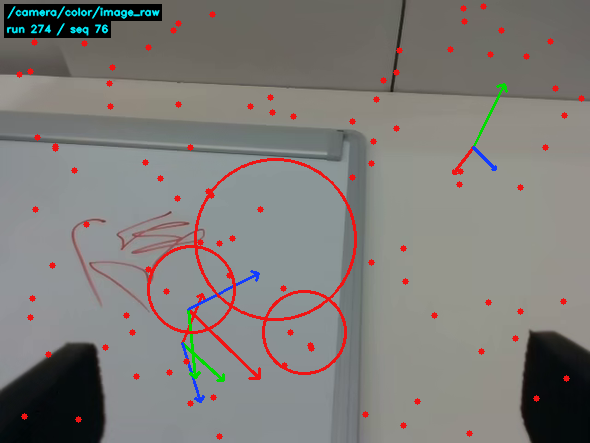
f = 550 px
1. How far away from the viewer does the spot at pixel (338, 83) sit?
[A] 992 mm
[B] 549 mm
[B]
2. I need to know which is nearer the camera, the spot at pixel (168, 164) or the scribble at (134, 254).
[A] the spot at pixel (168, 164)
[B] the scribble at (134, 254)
[B]
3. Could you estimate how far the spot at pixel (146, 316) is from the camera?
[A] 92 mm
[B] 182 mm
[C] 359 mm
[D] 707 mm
[C]
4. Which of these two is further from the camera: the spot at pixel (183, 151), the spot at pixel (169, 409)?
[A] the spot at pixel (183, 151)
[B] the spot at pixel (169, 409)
[A]
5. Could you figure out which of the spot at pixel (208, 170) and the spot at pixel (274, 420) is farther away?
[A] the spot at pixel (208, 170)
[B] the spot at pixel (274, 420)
[A]
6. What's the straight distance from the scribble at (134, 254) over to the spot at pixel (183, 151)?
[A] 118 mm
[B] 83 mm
[A]
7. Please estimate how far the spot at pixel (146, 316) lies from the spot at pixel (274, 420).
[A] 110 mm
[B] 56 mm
[A]
